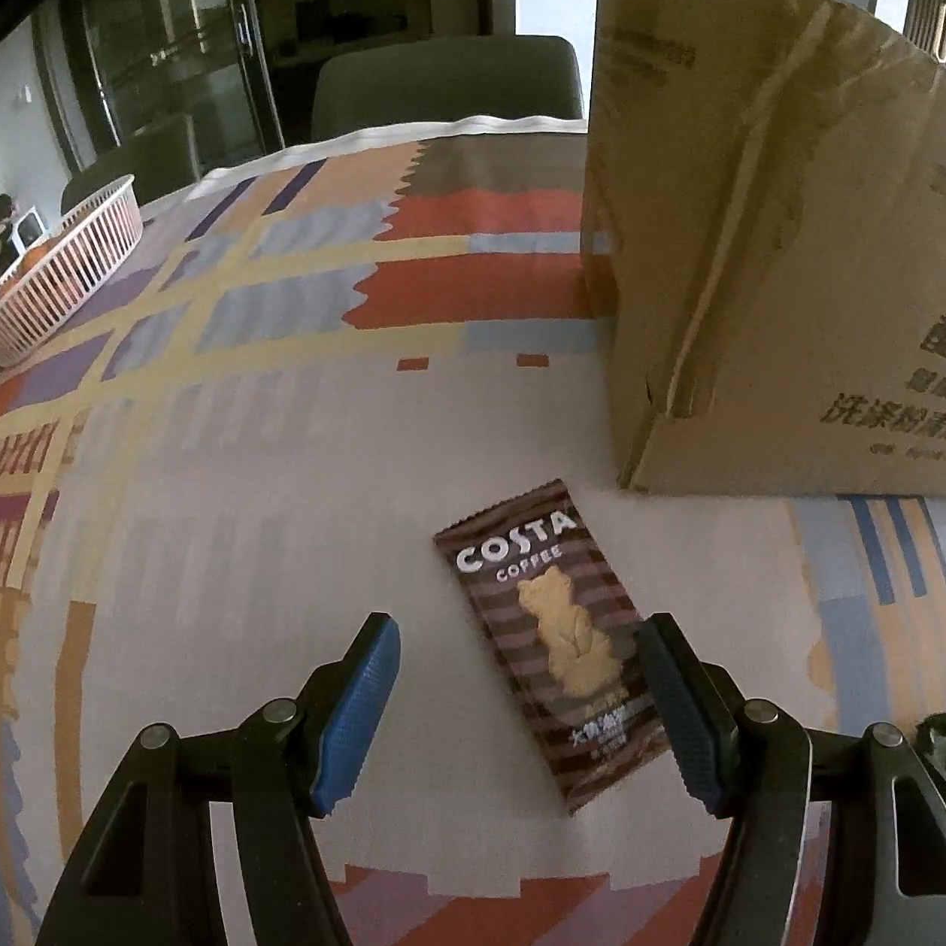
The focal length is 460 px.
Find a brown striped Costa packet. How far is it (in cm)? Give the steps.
Position in the image: (555, 646)
Edges: (505, 672), (635, 608)
Size in the image = sqrt((635 - 505)^2 + (672 - 608)^2) = 145 px
Real size: about 4.1 cm
Depth = focal length * real size / size in the image = 460 * 4.1 / 145 = 13.0 cm
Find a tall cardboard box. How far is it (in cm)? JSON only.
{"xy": [826, 292], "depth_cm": 7.3}
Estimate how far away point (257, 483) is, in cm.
15.9
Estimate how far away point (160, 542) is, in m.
0.15
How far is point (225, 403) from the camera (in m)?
0.18
